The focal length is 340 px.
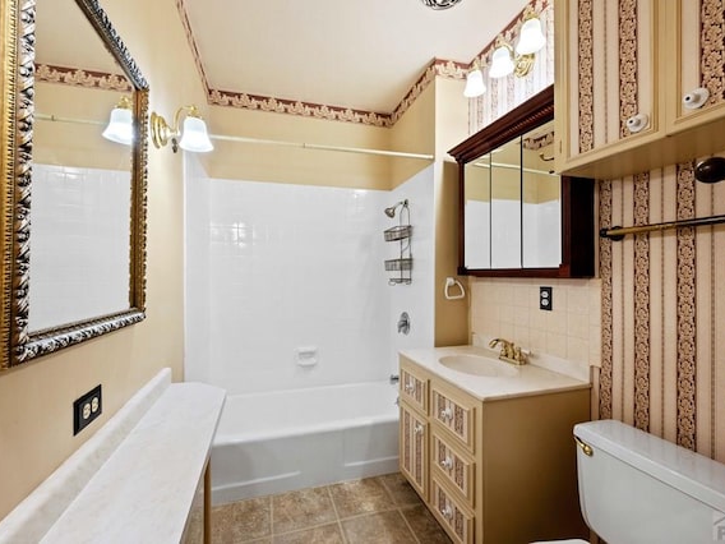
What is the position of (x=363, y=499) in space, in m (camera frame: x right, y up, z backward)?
(0.00, -1.31, -1.97)

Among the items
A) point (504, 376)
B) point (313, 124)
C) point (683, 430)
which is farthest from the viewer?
point (313, 124)

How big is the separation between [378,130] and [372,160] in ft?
0.90

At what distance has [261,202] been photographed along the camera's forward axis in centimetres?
280

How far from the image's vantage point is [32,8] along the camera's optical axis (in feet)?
2.20

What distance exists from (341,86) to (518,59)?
1.29 metres

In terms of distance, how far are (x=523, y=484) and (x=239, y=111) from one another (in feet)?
9.93

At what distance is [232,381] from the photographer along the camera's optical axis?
2.72 meters

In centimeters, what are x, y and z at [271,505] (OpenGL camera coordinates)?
(-51, -131, -192)

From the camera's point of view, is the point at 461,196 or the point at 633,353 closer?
the point at 633,353

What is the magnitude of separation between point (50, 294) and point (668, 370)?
6.15ft

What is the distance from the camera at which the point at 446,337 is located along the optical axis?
2.29 m

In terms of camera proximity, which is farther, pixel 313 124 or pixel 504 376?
pixel 313 124

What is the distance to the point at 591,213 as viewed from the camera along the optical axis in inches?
59.3

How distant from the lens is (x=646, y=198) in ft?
4.30

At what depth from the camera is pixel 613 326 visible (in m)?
1.43

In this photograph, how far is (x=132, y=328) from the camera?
3.99ft

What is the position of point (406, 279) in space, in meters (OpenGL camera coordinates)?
(0.34, -0.05, -2.69)

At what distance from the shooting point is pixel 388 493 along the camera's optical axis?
204 cm

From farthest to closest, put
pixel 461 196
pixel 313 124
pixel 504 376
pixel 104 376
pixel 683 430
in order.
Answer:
pixel 313 124, pixel 461 196, pixel 504 376, pixel 683 430, pixel 104 376

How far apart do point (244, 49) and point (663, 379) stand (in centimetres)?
273

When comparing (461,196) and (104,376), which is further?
(461,196)

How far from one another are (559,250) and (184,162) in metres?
2.08
